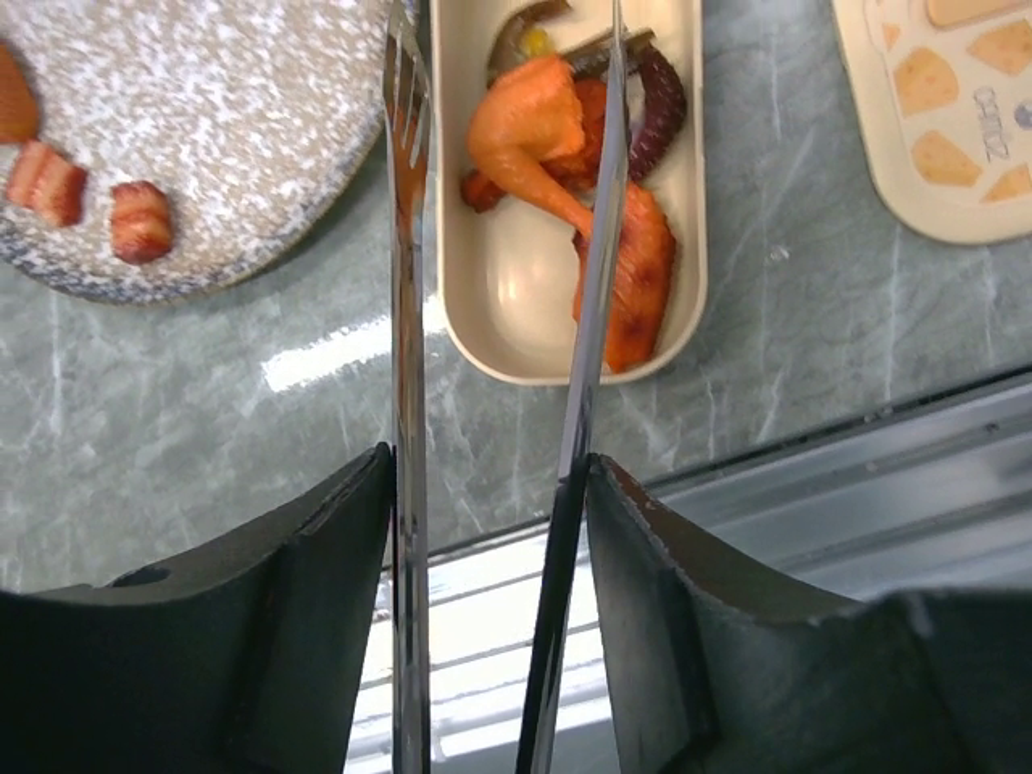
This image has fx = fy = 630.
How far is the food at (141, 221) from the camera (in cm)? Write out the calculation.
Physical size ≈ 3.8 cm
Opposite edges: (141, 181), (141, 263)
Size in pixels = 263 - 181 = 82 px
Distance = focal length · physical size / size in pixels = 630 · 3.8 / 82 = 29.2 cm
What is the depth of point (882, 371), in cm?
26.0
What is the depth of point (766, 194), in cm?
26.6
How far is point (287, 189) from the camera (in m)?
0.295
